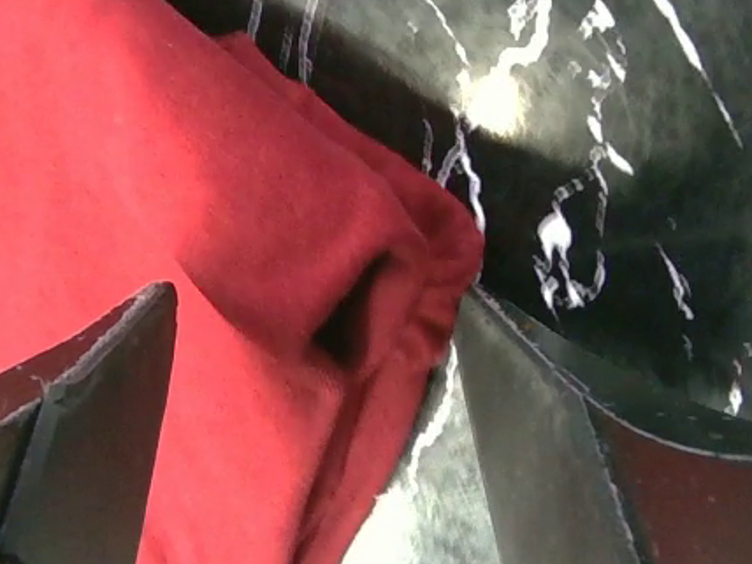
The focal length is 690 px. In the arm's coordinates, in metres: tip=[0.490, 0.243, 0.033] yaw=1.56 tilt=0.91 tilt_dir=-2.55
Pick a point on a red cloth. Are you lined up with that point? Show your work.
Red cloth: at (55, 148)
Spot straight below the gripper: (313, 299)
Gap right in the image ≈ -0.091 m
Gap up in the image ≈ 0.029 m
Image right, in the arm's axes = (cos(yaw), sin(yaw)) = (cos(1.56), sin(1.56)) = (0.011, 1.000)
Image up, in the arm's axes = (-sin(yaw), cos(yaw)) = (-1.000, 0.011)
Move = gap right × image right + gap up × image up = -0.091 × (0.011, 1.000) + 0.029 × (-1.000, 0.011) = (-0.030, -0.091) m
New position = tip + move = (0.490, 0.243) + (-0.030, -0.091) = (0.460, 0.152) m
Length of the move = √((-0.030)² + (-0.091)²) = 0.096 m
Lined up (within 0.02 m)? 0.096 ≥ 0.02, so no
